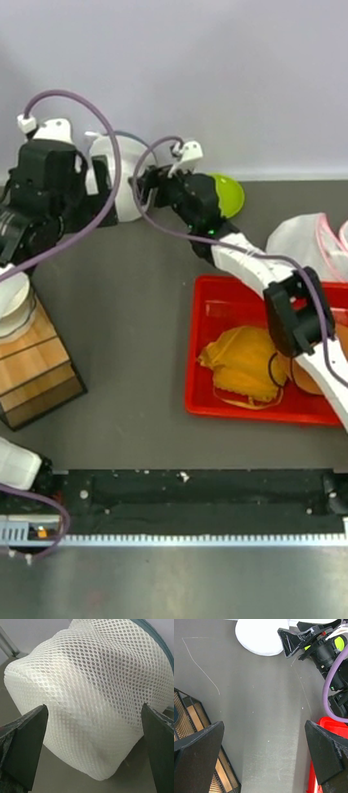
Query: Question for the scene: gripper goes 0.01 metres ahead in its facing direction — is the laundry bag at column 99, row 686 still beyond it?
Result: yep
